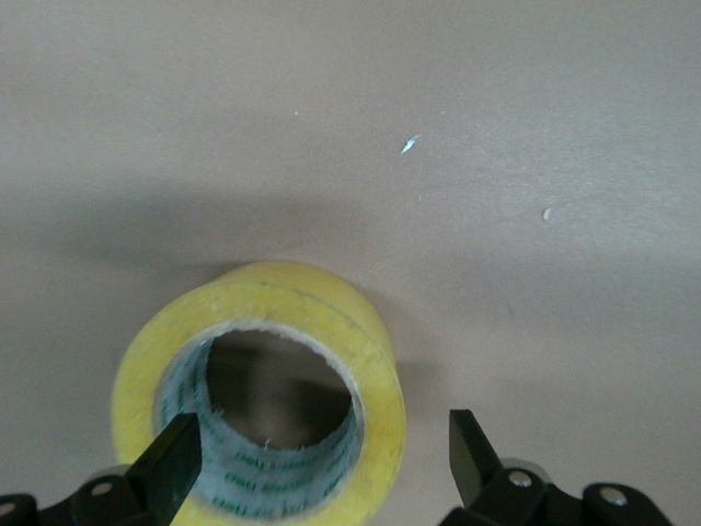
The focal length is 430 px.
Input: How far apart, point to point, are the point at (457, 212) and the tape at pixel (263, 384)?
1: 25.6 centimeters
2: 11.8 centimeters
3: 2.5 centimeters
4: 5.5 centimeters
Output: 2
Input: Camera distance of the tape at pixel (263, 384)?
1: 8.5 centimeters
2: 19.8 centimeters
3: 13.0 centimeters
Output: 2
Input: Compute the depth of the point at (457, 212) in camera coordinates.
1: 26.1 centimeters
2: 18.5 centimeters
Output: 2
Input: Give me the depth of the point at (22, 444).
1: 85.3 centimeters
2: 20.8 centimeters
3: 10.2 centimeters
4: 42.1 centimeters
Output: 2
